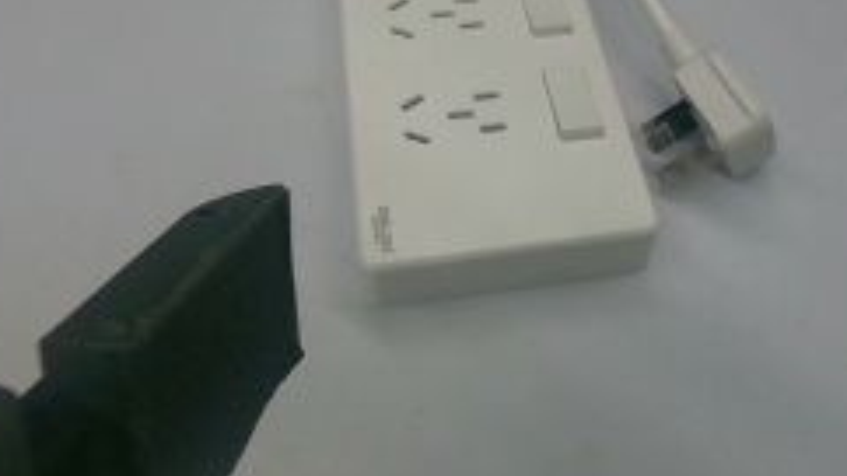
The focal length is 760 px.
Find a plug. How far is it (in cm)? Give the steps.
Location: (715, 124)
Opposite edges: (676, 71), (726, 171)
Size in the image = √((726 - 676)² + (171 - 71)²) = 112 px
Actual size ≈ 3.6 cm
Depth = focal length · actual size / size in the image = 760 · 3.6 / 112 = 24.4 cm
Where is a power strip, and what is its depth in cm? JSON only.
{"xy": [502, 197], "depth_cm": 22.0}
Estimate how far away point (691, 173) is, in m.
0.258
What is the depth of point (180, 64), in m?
0.274
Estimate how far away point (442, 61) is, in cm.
24.9
